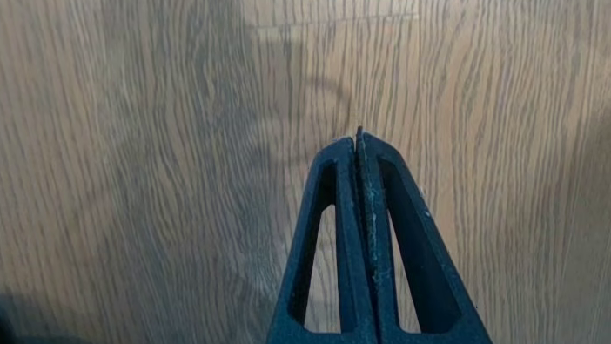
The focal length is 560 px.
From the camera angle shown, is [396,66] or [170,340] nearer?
[396,66]

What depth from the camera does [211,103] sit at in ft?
1.392

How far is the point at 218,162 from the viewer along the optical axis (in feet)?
1.450

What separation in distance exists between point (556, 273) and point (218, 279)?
296 millimetres

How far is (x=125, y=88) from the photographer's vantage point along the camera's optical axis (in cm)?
42.1

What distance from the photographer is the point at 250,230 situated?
0.464m

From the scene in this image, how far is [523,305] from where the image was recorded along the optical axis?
49.6 centimetres

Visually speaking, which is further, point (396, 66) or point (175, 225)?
point (175, 225)

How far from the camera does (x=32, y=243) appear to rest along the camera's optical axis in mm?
471

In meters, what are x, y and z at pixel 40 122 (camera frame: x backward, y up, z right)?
(-0.431, 0.038, -0.205)

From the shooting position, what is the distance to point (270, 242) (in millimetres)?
470

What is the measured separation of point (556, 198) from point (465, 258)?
90 mm

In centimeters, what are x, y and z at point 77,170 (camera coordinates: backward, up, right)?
(-44.5, 0.2, -18.2)

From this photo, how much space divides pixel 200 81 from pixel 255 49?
0.048m

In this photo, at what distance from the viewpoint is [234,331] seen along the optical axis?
0.501m

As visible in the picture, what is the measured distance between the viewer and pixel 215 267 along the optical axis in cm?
47.8

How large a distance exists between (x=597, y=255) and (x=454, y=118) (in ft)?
0.625

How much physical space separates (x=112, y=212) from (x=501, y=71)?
32.6 cm

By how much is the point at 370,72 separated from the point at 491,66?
9.1cm

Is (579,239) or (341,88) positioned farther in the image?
(579,239)

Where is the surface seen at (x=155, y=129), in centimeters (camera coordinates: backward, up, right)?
(-43.2, 3.3, -11.6)
